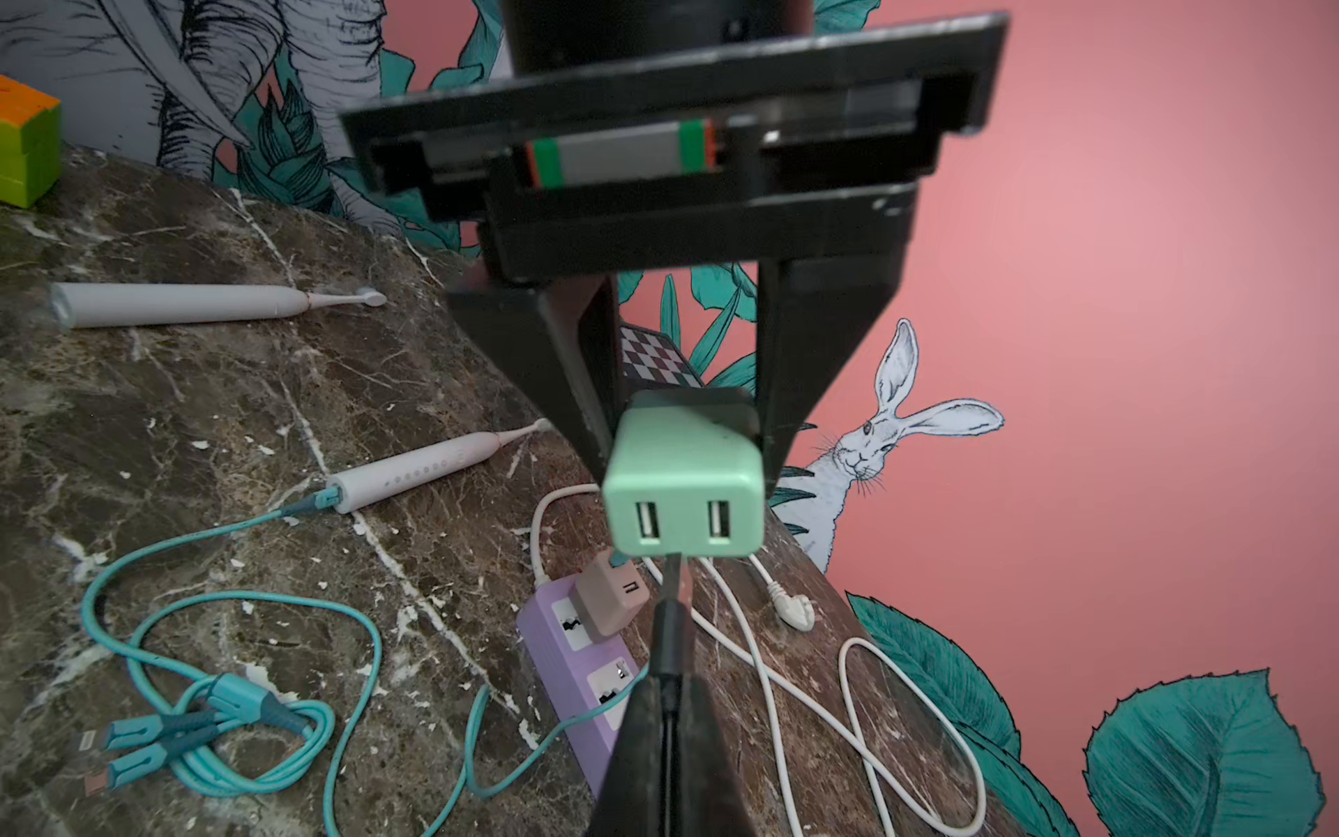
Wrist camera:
Prompt: In the real world, how wide is the green adapter at (685, 501)?
Response: 36 millimeters

Prompt: As seen in the photo, which lies farther from the camera: the green adapter at (685, 501) or the white cylinder at (383, 478)?
Response: the white cylinder

